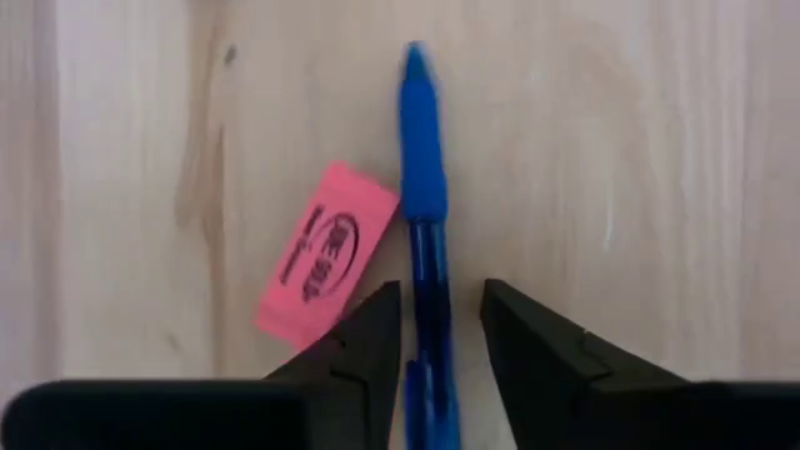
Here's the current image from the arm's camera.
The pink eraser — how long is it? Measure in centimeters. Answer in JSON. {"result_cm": 4.1}
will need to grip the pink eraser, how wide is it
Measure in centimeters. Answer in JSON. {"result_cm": 1.7}
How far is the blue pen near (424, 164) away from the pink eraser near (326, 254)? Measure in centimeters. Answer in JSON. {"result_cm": 2.9}
